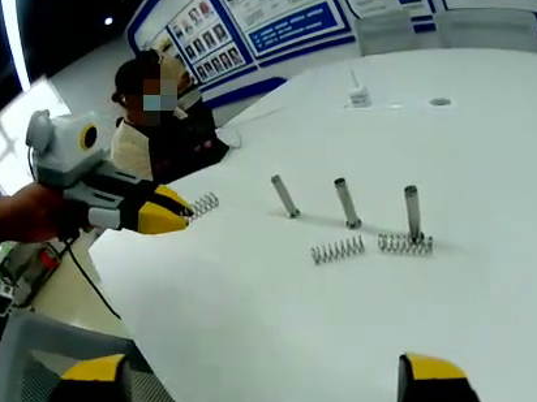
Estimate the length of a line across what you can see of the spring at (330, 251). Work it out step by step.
True span ≈ 5.3 cm
Edges: (311, 257), (363, 243)
Span in pixels = sqrt((363 - 311)^2 + (257 - 243)^2) = 54 px
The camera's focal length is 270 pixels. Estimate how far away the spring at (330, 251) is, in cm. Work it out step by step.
Distance = focal length * true span / span in pixels = 270 * 5.3 / 54 = 26.5 cm
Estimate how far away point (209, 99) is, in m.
3.557
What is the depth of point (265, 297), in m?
0.263
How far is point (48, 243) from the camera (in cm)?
331.4
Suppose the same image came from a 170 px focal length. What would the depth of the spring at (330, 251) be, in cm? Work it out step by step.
Distance = focal length * true span / span in pixels = 170 * 5.3 / 54 = 16.7 cm
